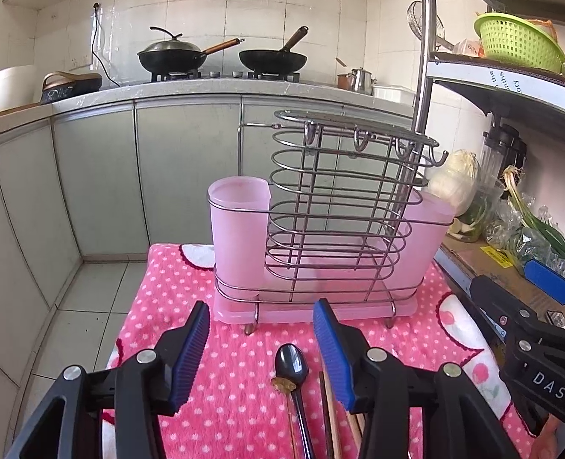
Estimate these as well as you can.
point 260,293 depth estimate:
29.7 cm
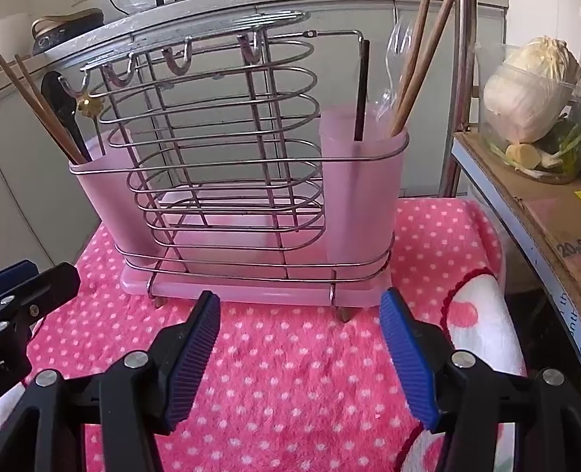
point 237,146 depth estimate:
102.1 cm
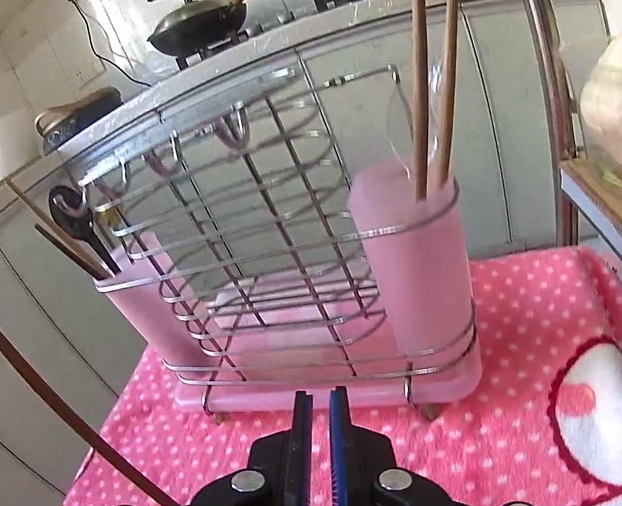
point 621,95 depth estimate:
28.1 cm
